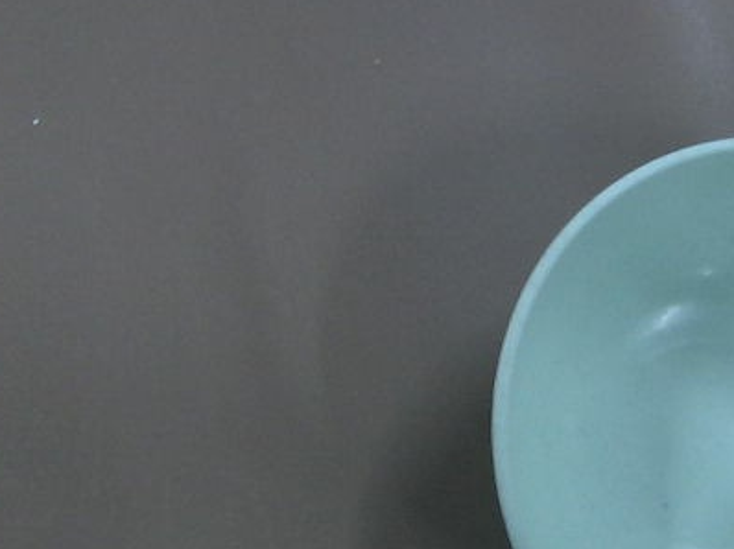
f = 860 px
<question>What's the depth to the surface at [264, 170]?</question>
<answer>9.9 in</answer>
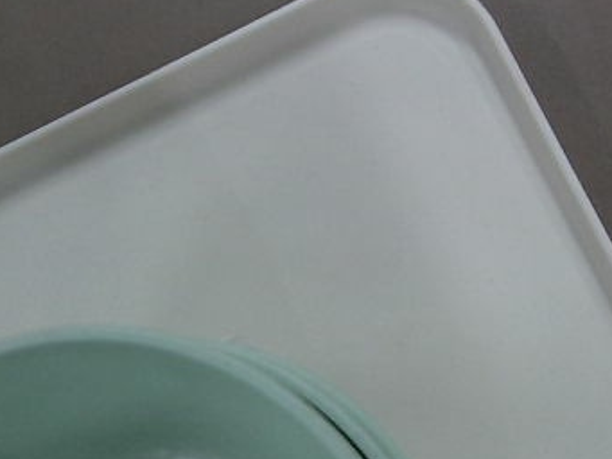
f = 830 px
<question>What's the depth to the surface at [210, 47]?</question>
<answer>10.0 in</answer>
